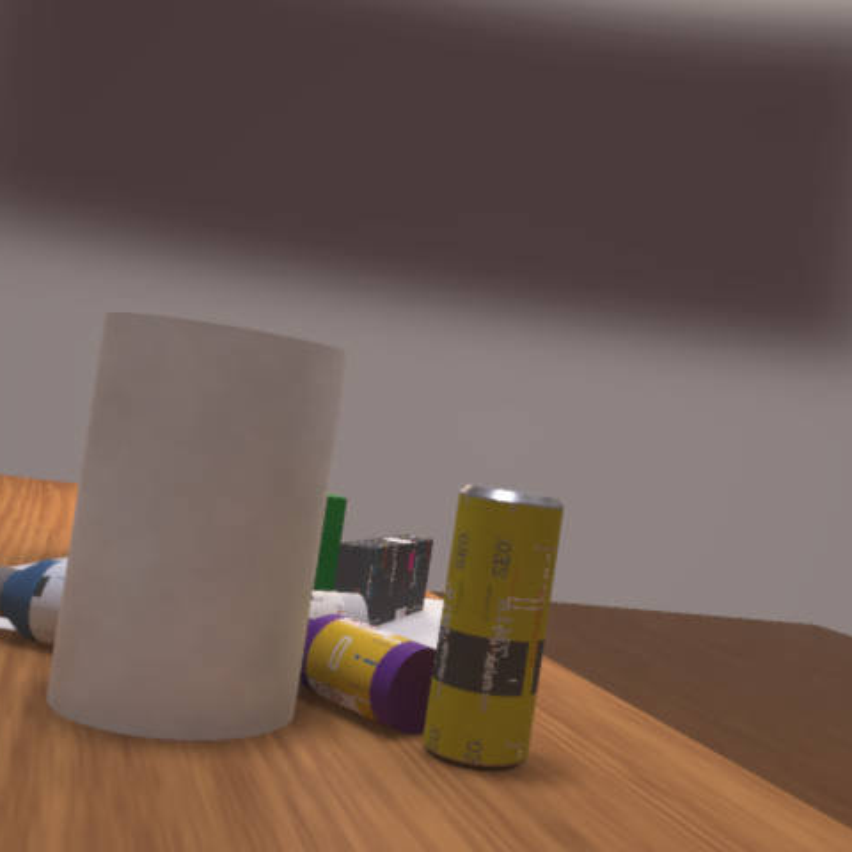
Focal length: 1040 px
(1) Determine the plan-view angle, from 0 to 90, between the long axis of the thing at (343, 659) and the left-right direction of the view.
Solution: About 48 degrees.
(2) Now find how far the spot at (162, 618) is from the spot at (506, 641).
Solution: About 160 mm.
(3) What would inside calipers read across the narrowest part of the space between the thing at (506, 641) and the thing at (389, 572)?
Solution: About 263 mm.
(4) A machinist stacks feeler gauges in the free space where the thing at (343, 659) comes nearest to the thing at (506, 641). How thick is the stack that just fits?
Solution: About 10 mm.
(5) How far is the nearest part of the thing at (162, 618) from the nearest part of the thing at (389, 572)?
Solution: About 204 mm.
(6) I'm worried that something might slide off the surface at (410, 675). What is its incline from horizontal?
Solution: About 90 degrees.
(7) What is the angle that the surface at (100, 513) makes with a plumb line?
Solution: About 0 degrees.
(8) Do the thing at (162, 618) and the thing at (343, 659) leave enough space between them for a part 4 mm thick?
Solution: Yes.
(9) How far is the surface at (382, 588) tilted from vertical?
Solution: About 0 degrees.
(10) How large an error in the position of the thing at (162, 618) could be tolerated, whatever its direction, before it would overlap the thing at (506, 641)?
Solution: About 70 mm.
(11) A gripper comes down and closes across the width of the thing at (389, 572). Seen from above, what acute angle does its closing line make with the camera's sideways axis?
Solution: About 19 degrees.
